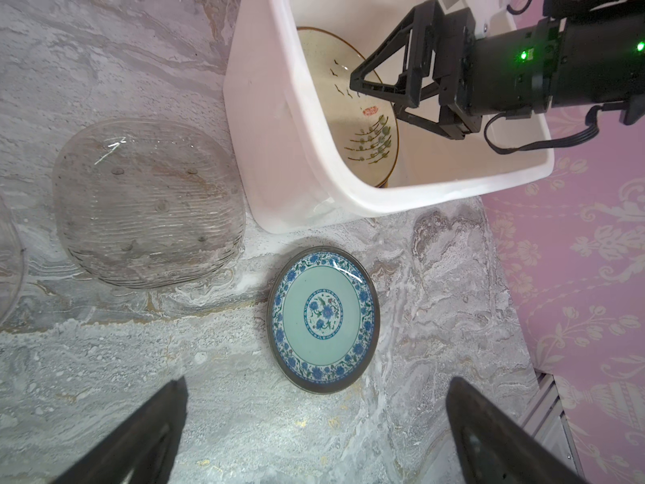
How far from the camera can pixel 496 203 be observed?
0.60 m

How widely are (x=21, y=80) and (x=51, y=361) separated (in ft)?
0.70

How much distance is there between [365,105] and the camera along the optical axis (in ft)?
1.12

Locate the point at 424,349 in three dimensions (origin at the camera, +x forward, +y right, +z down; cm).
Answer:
(40.6, 15.0, 14.9)

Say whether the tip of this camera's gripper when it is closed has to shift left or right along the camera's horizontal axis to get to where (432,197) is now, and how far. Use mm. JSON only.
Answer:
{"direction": "right", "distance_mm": 75}

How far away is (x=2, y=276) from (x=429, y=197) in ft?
1.01

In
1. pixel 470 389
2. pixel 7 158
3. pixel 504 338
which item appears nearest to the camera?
pixel 470 389

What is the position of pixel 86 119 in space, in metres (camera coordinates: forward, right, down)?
(0.237, -0.213, -0.103)

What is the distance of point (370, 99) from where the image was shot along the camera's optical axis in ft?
1.12

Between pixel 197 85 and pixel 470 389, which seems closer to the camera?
pixel 470 389

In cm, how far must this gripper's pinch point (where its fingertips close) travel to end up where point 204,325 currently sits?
19.9

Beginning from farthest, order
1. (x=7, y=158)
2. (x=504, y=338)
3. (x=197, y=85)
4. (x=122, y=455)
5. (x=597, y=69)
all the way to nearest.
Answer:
(x=504, y=338) → (x=197, y=85) → (x=7, y=158) → (x=597, y=69) → (x=122, y=455)

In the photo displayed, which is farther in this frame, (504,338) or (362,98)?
(504,338)

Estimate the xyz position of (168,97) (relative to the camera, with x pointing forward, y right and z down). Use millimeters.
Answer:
(277, -161, -141)

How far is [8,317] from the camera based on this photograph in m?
0.19

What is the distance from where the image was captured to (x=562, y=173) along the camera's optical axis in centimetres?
50.4

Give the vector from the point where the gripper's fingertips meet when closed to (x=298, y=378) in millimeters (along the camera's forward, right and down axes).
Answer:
(189, -23, 84)

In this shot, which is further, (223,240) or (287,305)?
(287,305)

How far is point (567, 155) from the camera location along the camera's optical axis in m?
0.49

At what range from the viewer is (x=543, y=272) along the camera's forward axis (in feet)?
1.84

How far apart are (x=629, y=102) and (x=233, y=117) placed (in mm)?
312

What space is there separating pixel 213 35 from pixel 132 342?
0.32m

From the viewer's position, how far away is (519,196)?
0.56m

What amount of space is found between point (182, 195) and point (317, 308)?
7.34 inches

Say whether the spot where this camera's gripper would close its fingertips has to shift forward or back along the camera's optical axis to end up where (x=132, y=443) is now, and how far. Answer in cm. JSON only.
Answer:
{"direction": "back", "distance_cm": 2.6}

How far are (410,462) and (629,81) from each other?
413 millimetres

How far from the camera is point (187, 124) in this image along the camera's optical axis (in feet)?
0.93
